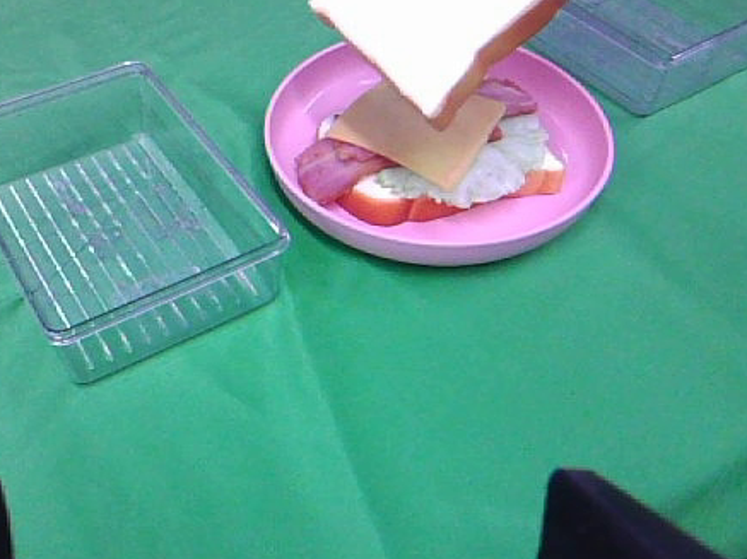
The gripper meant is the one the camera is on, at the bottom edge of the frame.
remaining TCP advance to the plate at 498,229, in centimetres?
Around 37.9cm
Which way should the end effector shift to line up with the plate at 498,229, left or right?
Right
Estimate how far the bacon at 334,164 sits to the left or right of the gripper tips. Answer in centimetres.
Right: 4.4cm
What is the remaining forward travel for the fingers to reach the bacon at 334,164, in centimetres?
Around 40.5cm
